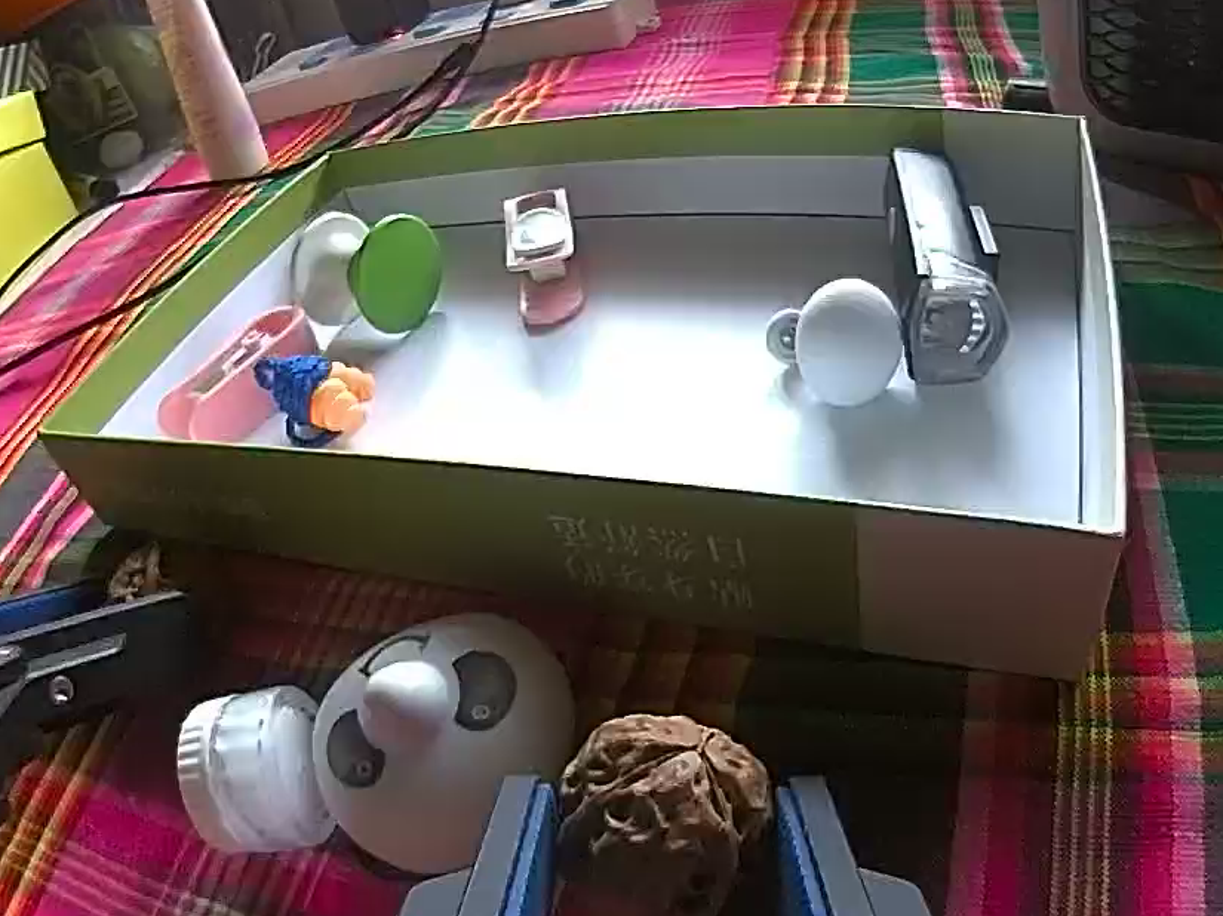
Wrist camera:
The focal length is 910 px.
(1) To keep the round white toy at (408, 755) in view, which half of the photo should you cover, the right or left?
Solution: right
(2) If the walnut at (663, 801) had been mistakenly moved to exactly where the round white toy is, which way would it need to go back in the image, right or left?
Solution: right
